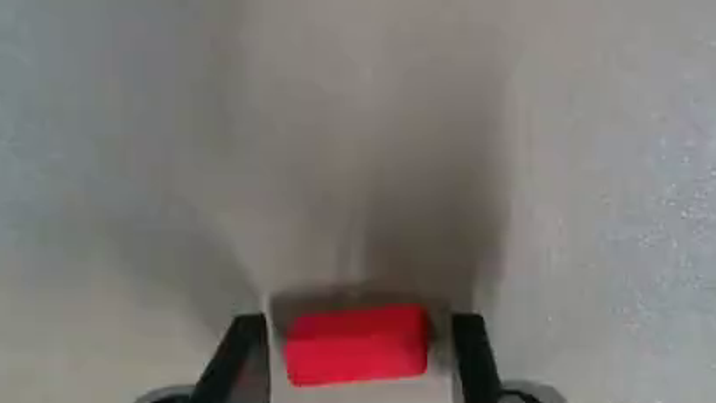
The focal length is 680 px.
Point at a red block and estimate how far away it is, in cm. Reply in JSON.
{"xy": [358, 344], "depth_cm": 15.0}
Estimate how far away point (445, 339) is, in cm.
15.9
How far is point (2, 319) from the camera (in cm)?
16.3
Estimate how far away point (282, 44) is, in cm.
14.7
